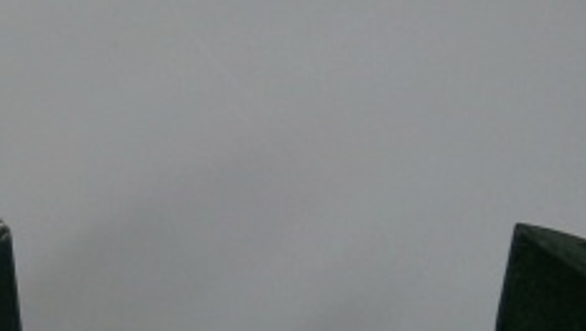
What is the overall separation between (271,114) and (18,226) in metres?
0.102

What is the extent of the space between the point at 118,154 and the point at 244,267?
7.0 cm

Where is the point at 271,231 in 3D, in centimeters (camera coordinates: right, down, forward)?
(-0.7, 2.2, 17.6)

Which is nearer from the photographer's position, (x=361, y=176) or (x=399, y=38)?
(x=361, y=176)

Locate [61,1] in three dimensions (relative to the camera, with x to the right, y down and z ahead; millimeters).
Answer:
(-118, -84, 270)

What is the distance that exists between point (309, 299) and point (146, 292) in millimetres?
50

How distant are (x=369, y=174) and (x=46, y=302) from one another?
0.114 meters

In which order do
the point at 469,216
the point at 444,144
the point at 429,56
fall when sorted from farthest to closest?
the point at 429,56 > the point at 444,144 > the point at 469,216

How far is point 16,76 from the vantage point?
0.231 m

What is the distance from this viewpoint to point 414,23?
0.246 meters

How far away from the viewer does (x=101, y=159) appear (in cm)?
19.8

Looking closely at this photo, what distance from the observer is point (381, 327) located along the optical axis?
0.507ft

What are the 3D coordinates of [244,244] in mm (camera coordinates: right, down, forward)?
(-16, 25, 173)

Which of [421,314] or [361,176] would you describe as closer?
[421,314]

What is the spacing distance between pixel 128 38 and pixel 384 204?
0.141 m

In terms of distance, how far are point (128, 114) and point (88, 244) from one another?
0.062m

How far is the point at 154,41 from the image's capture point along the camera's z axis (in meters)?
0.244

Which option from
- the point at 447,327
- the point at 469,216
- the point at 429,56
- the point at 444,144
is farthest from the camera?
the point at 429,56

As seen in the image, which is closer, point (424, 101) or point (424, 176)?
point (424, 176)

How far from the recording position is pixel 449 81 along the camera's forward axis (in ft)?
0.725

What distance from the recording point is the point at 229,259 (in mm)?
169

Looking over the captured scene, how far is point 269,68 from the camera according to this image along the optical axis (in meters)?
0.229

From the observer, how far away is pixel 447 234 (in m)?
0.175
